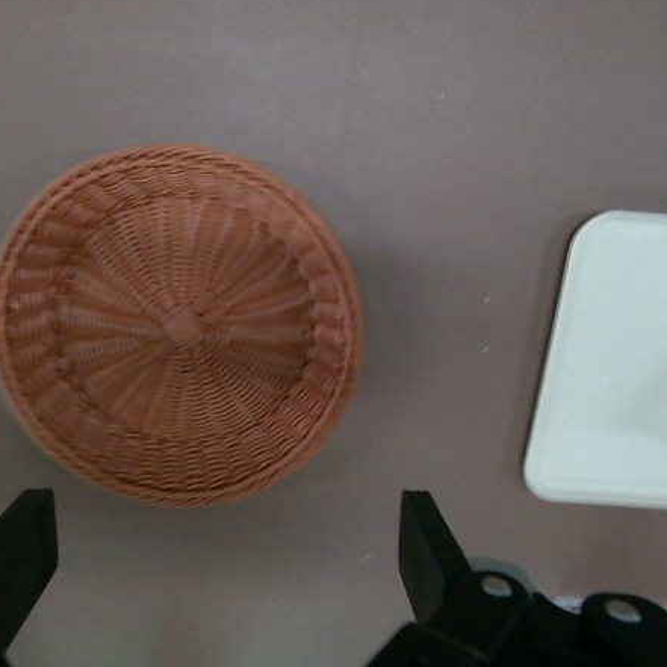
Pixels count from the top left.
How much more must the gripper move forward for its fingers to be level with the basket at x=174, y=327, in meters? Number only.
0.344

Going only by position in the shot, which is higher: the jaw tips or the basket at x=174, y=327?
the basket at x=174, y=327

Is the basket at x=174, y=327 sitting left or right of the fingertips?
left

